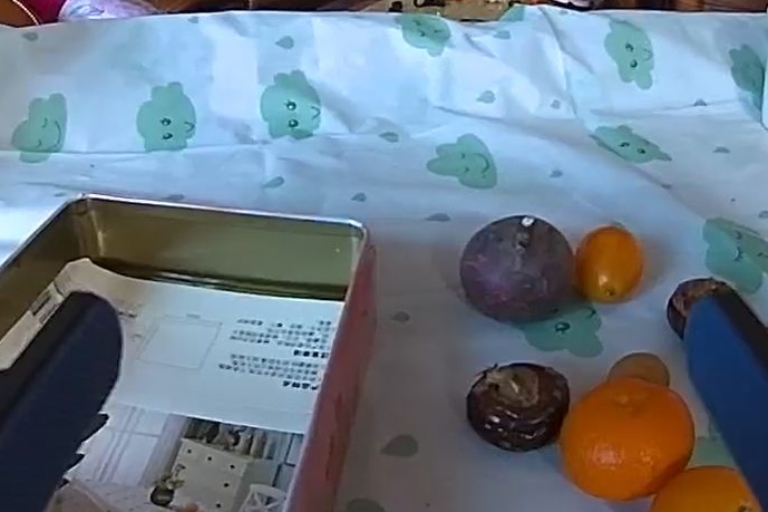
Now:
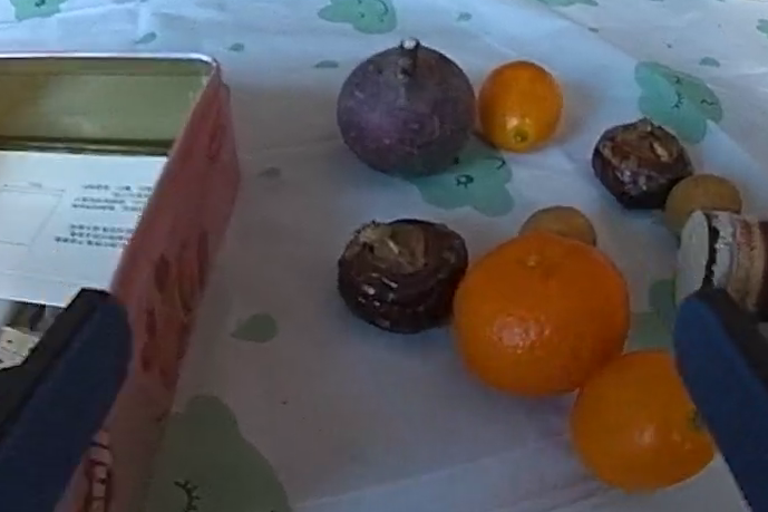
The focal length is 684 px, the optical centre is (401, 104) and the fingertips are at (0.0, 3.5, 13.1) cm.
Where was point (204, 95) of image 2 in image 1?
[360, 260]
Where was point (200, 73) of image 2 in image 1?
[350, 235]
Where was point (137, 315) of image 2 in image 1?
[324, 440]
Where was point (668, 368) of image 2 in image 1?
[724, 479]
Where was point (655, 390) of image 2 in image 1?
[713, 494]
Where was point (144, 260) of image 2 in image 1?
[328, 399]
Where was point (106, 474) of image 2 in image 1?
out of view
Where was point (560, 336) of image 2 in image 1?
[642, 457]
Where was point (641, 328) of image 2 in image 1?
[703, 449]
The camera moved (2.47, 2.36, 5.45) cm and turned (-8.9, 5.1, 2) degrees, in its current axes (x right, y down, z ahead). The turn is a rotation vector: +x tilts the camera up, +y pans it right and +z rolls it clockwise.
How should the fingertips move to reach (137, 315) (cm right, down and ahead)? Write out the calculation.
Match in image 1: (324, 440)
Lens distortion: too large to triangulate
Depth by eye ≈ 14.7 cm
Right of the camera ≈ -6.2 cm
Down from the camera ≈ 5.0 cm
From the fingertips = (right, down, depth) - fingertips = (-6.2, 5.0, 14.7) - (0.0, 3.5, 13.1) = (-6.2, 1.5, 1.6) cm
If I closed now, would that point be between the fingertips? no
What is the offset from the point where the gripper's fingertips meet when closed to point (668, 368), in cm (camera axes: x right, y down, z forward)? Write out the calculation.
Match in image 1: (724, 479)
Lens distortion: too large to triangulate
Depth by eye ≈ 13.9 cm
Right of the camera ≈ 6.1 cm
Down from the camera ≈ 6.0 cm
From the fingertips = (right, down, depth) - fingertips = (6.1, 6.0, 13.9) - (0.0, 3.5, 13.1) = (6.1, 2.5, 0.8) cm
If I closed now, would that point be between the fingertips? no
